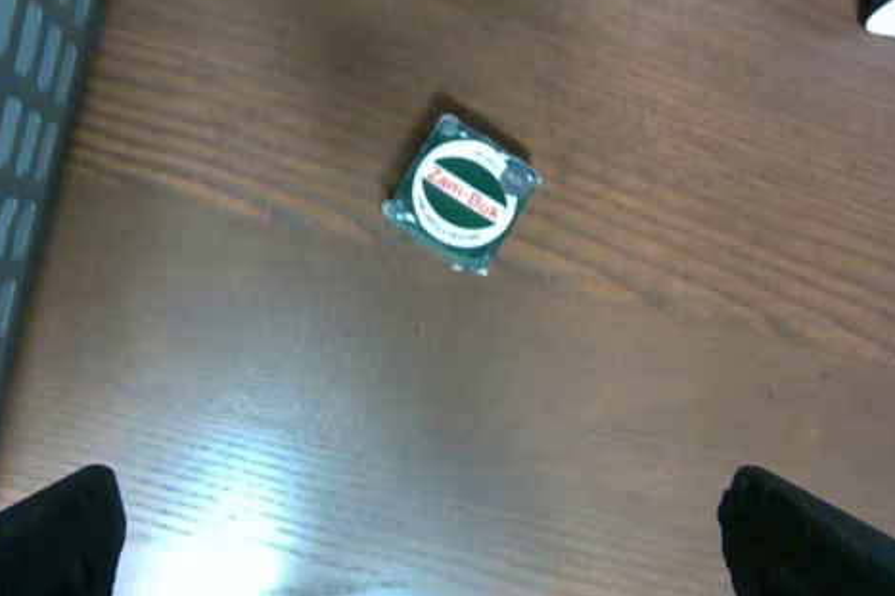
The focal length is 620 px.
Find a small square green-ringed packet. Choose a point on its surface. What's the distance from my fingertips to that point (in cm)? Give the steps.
Where the fingertips would meet: pixel (411, 505), depth ≈ 9.5 cm
Small square green-ringed packet: pixel (457, 206), depth ≈ 32.4 cm
Ahead = object depth − fingertip depth = 32.4 − 9.5 = 22.9 cm
Right of the fingertips ≈ 2.1 cm
Down from the fingertips ≈ -7.5 cm
Total distance = √(ahead² + right² + down²) = √(22.9² + 2.1² + (-7.5)²) = 24.2 cm
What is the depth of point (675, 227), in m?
0.369
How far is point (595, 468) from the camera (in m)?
0.364
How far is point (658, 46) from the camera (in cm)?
36.7
